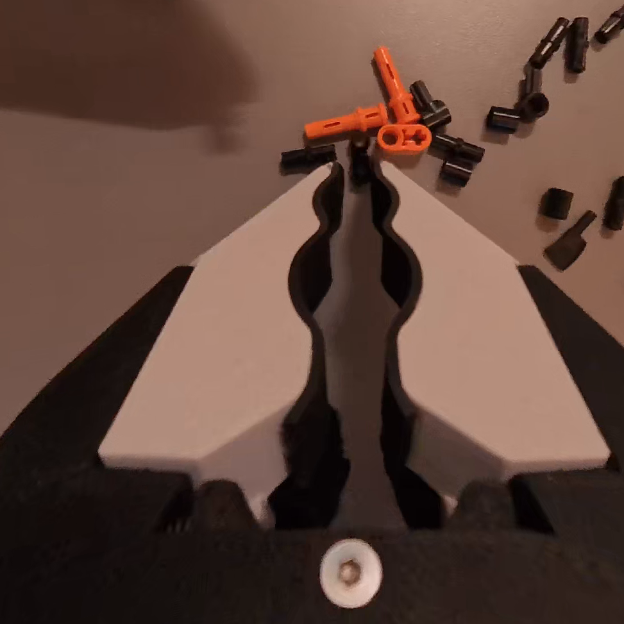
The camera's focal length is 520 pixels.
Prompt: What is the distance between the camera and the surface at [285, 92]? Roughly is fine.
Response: The surface at [285, 92] has a depth from the camera of 0.15 m.

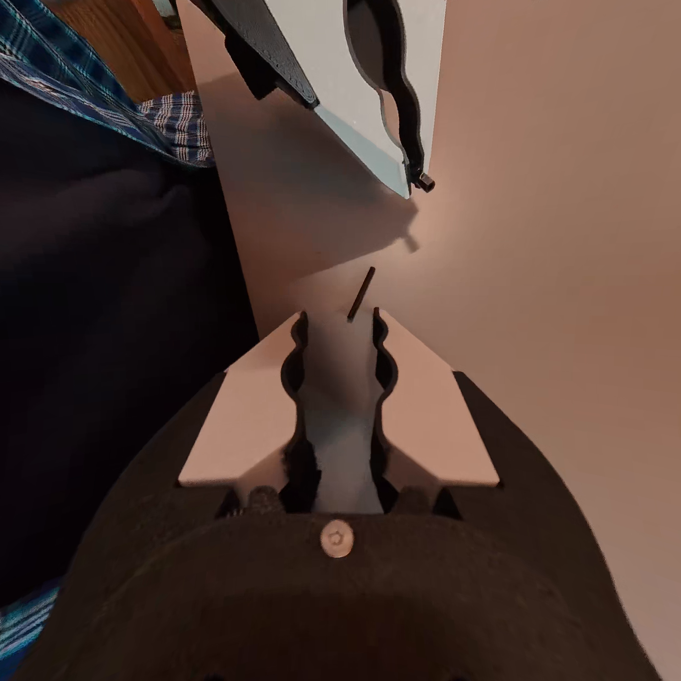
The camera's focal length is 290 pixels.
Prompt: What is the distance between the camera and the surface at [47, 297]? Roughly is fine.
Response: The surface at [47, 297] has a depth from the camera of 0.12 m.

